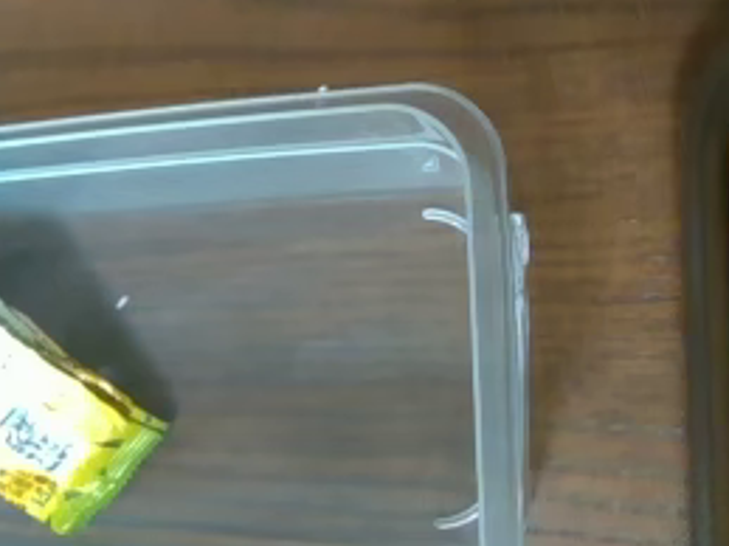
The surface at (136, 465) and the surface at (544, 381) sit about one hundred forty-three millimetres from each other.
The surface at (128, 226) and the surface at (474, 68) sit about one hundred thirty-four millimetres from each other.
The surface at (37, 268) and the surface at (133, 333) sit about forty-seven millimetres from each other.
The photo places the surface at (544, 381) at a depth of two hundred eighty-one millimetres.
